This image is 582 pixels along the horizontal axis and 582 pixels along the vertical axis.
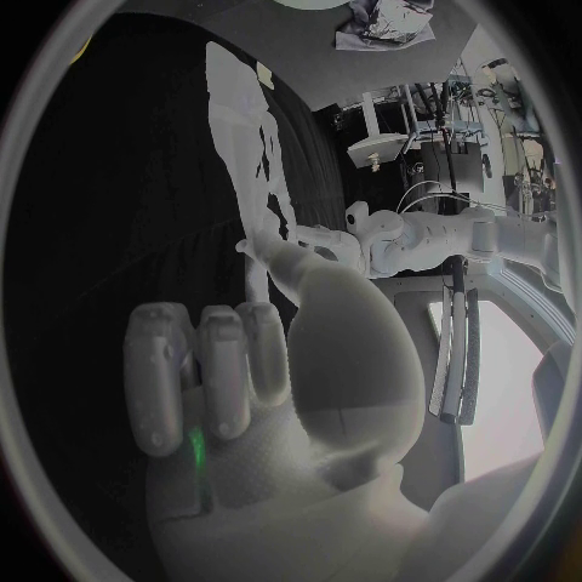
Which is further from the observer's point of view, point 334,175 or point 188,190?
point 334,175

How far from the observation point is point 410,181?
1641mm

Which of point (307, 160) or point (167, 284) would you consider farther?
point (307, 160)

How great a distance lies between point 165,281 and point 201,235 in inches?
6.52

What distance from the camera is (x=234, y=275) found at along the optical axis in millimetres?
587

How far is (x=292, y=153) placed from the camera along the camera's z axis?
3.188 feet

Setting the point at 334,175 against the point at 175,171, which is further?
the point at 334,175

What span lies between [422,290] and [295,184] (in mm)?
2237

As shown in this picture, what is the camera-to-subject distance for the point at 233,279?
0.581 meters

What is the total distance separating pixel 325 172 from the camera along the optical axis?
5.136 feet

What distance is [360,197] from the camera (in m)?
2.248

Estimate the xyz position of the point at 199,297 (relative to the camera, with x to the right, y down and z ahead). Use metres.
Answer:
(-0.270, 0.018, 0.461)

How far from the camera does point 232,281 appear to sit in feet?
1.891

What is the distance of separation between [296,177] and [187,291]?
913mm

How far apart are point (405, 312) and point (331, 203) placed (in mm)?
1526

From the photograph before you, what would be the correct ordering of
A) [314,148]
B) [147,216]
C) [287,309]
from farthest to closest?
[314,148]
[287,309]
[147,216]

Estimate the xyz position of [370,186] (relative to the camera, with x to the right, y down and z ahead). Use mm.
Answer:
(1280, -1281, 2114)

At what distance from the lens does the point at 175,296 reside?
391 millimetres

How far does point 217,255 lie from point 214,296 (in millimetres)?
113

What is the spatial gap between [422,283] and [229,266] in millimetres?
2715

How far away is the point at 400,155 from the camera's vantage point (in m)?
1.607

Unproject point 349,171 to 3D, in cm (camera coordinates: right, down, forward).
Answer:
(100.4, -151.9, 222.7)

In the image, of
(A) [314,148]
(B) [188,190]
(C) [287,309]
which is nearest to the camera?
(B) [188,190]
